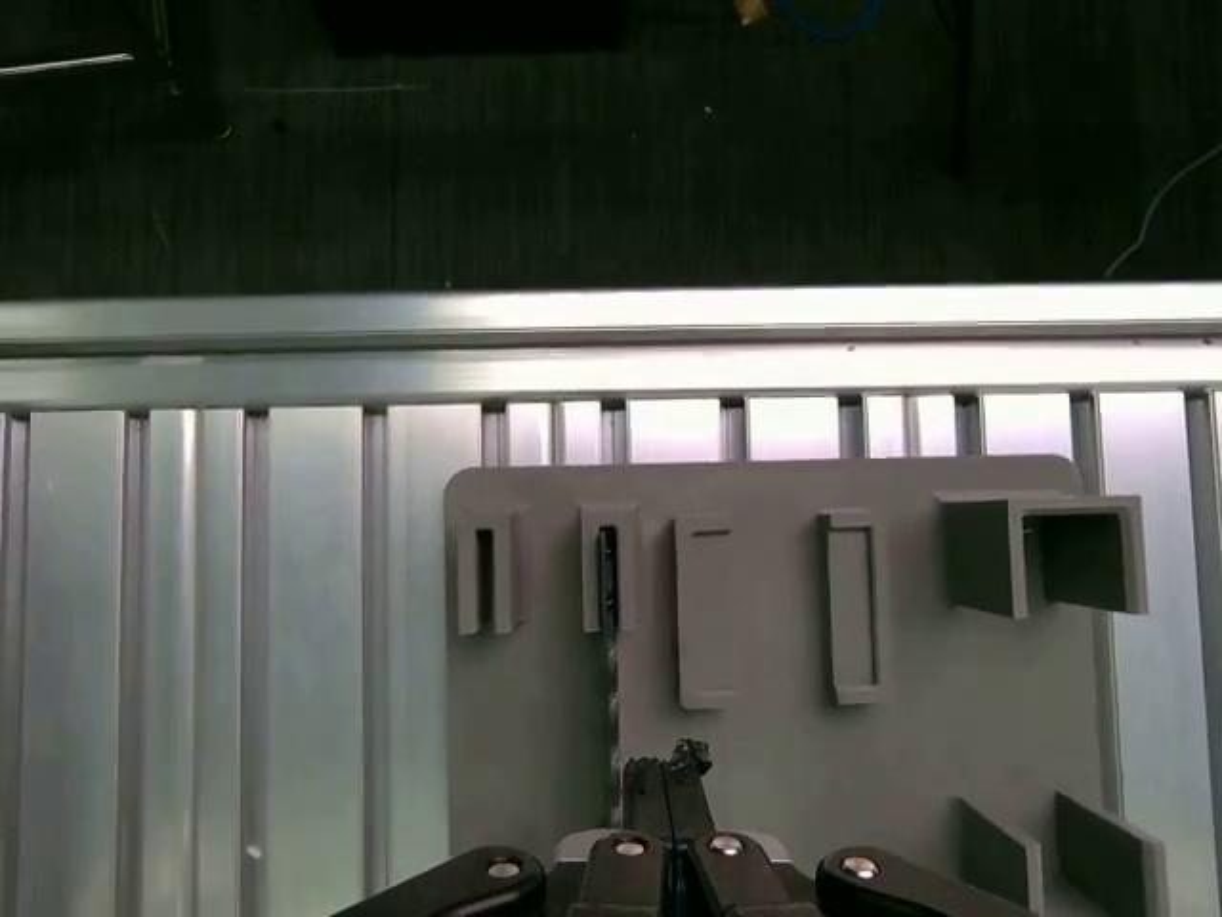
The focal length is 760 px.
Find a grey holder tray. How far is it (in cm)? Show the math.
Location: (867, 629)
Edge pixels: (449, 698), (1103, 686)
Size in pixels = √((1103 - 449)² + (698 - 686)²) = 654 px
Actual size ≈ 21.5 cm
Distance = focal length · actual size / size in pixels = 760 · 21.5 / 654 = 25.0 cm
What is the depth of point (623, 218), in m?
1.08
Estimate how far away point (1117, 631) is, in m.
0.25
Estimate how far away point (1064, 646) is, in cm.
24.3
